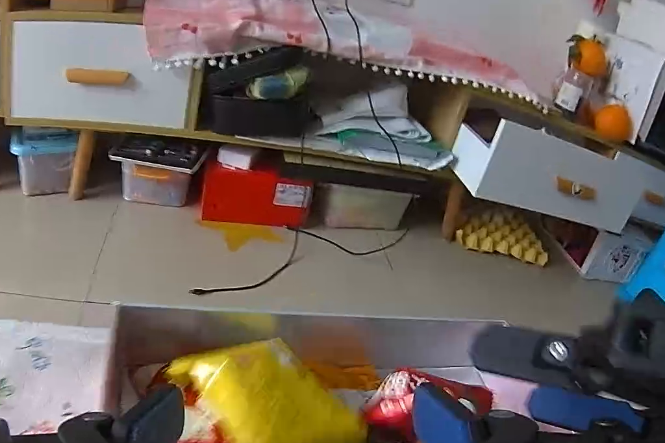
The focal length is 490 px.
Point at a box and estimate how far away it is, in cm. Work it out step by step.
Pixel: (245, 196)
Endpoints: (203, 188), (311, 197)
Apparent size = sqrt((311 - 203)^2 + (197 - 188)^2) = 108 px
Actual size: about 22.7 cm
Depth = focal length * actual size / apparent size = 490 * 22.7 / 108 = 103.0 cm
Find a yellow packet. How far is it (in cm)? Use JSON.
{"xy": [286, 425], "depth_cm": 19.2}
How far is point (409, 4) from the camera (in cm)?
102.6
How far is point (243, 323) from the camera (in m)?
0.25
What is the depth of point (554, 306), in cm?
105.8
